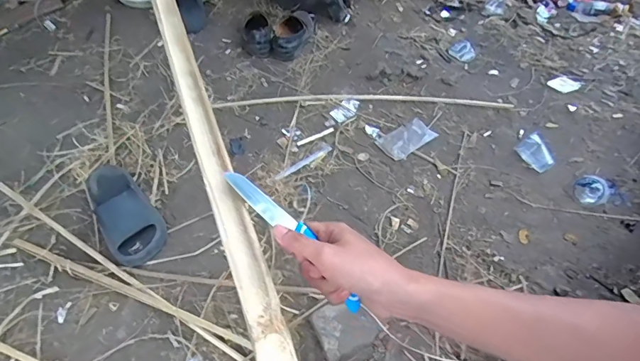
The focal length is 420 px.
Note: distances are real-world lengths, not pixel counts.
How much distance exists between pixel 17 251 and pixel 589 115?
1.523 meters

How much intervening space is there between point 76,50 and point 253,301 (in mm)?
1318

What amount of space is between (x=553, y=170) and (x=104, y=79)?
1.282 meters

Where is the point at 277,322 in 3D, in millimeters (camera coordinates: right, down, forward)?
(-37, 121, 358)

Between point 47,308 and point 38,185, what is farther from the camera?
point 38,185

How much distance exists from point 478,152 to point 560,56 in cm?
63.2

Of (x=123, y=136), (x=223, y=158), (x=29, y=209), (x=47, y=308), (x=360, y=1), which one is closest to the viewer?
(x=223, y=158)

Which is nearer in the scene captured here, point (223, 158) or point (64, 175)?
point (223, 158)

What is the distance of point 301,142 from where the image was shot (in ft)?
3.788

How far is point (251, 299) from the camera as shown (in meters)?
0.371

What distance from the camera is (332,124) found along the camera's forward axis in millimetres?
1194

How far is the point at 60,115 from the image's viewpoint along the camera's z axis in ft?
3.835

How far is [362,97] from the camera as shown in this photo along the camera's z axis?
49.59 inches

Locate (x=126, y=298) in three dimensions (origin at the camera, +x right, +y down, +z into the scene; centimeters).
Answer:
(-40.2, 24.4, 87.5)

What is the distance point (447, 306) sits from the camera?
1.141ft

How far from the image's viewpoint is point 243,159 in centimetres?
111.5

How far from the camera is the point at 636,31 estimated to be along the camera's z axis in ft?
5.268

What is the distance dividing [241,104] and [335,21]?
0.515 meters

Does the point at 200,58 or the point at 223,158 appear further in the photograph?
the point at 200,58

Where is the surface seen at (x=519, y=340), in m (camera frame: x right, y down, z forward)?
(0.161, 0.129, 0.340)

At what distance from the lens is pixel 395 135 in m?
1.150

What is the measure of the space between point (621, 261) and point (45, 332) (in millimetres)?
1223

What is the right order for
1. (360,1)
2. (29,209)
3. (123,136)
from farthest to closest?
(360,1)
(123,136)
(29,209)
